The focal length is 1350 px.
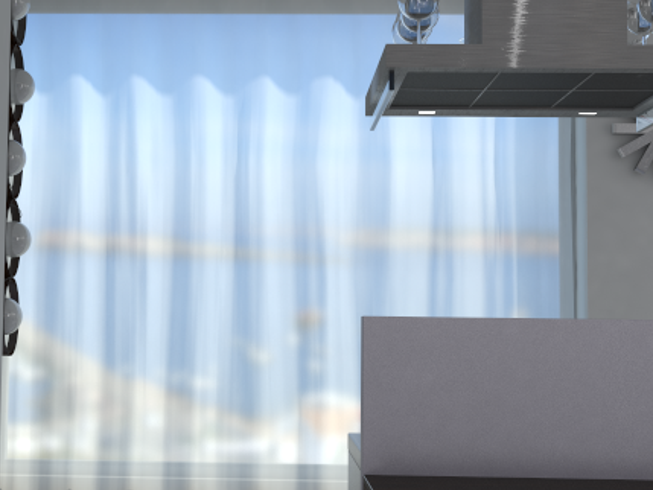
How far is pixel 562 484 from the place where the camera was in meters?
3.70

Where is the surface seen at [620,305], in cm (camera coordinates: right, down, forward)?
(144, 29, 679)

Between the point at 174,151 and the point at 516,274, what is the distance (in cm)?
184

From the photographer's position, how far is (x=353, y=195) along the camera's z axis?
6810 millimetres

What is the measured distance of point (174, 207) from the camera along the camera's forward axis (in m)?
6.78

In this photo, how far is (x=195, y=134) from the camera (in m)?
6.86

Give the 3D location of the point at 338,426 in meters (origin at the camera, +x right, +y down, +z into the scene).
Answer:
(0.06, 0.91, 6.78)

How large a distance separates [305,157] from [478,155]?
870 millimetres

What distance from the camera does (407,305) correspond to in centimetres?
684

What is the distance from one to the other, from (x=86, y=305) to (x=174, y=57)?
1.34m

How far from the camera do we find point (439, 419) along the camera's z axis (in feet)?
12.7

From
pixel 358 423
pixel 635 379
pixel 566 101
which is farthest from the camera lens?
pixel 358 423

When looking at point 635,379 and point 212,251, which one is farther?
point 212,251

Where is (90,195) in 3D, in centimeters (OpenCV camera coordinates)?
(-120, -25, 681)

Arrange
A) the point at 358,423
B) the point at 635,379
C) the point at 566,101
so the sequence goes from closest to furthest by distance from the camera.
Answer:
the point at 635,379
the point at 566,101
the point at 358,423

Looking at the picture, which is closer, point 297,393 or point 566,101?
point 566,101

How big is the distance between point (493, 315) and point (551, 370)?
2.95 m

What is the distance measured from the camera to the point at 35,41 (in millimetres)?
6816

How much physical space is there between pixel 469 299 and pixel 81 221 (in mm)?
2000

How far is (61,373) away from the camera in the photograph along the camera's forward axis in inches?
266

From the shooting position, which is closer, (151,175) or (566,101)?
(566,101)

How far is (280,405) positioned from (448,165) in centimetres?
148

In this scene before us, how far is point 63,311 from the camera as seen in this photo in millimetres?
6787
